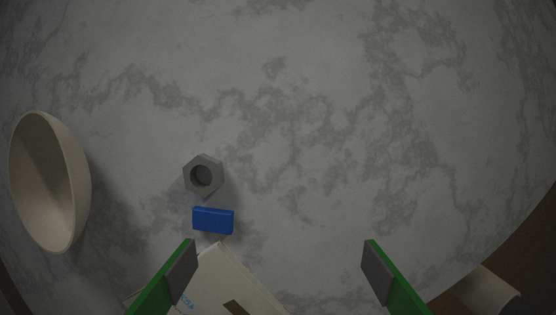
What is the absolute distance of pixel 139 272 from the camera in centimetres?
21.8

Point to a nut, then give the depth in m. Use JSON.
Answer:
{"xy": [193, 179], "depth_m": 0.196}

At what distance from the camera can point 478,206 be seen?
0.682ft

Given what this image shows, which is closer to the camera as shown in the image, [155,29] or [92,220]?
[155,29]

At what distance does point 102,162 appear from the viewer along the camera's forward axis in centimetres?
20.5

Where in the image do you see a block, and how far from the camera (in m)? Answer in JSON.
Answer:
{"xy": [212, 220], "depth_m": 0.198}

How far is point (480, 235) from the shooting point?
21.2 centimetres

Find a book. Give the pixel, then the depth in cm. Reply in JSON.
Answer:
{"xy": [221, 289], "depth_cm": 20.2}

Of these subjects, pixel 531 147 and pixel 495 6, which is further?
pixel 531 147

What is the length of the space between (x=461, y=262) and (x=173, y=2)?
17.88 inches

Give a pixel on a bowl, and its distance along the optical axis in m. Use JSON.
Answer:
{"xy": [48, 181], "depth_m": 0.199}

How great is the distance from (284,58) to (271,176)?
4.15 inches

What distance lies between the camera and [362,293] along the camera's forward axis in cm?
21.8

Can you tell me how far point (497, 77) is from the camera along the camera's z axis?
0.191 meters

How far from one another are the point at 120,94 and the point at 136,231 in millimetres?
145

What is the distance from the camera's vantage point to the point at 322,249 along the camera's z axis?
212 mm

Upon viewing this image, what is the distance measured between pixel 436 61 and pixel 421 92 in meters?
0.044

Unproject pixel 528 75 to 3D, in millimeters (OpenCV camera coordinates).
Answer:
(375, -123, 188)

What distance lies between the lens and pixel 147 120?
20.0cm

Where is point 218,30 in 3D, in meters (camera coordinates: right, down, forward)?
(-0.056, -0.118, 0.191)
